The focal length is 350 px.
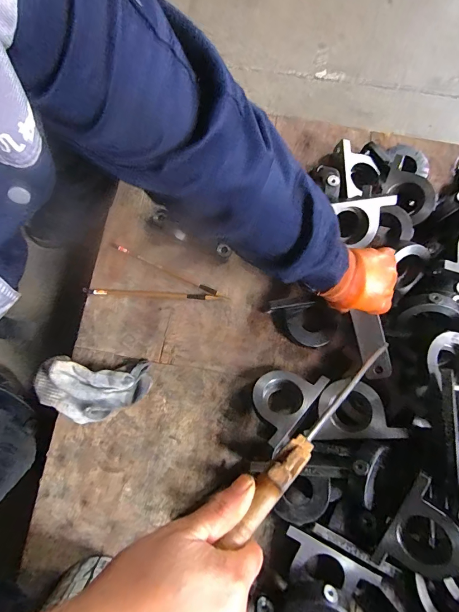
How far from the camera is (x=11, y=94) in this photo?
6.35 inches

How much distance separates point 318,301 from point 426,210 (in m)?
0.242

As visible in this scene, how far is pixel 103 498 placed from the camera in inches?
21.39

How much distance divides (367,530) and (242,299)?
0.394 m

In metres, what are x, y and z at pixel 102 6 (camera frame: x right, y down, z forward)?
(-0.062, -0.146, 0.166)

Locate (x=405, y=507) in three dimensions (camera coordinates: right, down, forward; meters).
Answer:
(0.241, 0.276, 0.491)

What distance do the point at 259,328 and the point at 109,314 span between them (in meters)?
0.264

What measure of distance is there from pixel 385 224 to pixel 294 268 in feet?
1.075

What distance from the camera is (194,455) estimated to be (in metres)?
0.566

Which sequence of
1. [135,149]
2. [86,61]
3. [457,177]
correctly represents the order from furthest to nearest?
[457,177], [135,149], [86,61]

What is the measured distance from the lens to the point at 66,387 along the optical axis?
0.522 metres

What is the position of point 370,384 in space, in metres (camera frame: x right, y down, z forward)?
(0.218, 0.122, 0.550)

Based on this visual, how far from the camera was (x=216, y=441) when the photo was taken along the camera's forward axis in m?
0.575

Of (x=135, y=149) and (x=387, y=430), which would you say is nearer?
(x=135, y=149)

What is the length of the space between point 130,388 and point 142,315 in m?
0.124

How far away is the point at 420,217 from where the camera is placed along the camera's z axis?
61.2 cm

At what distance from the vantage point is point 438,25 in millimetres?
894

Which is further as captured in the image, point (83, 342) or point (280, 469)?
point (83, 342)

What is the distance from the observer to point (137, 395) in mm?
561

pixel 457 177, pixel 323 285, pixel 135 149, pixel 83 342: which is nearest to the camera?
pixel 135 149

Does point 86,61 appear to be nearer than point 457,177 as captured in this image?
Yes

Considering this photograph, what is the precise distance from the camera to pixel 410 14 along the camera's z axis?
2.934 feet

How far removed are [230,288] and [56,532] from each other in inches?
18.08
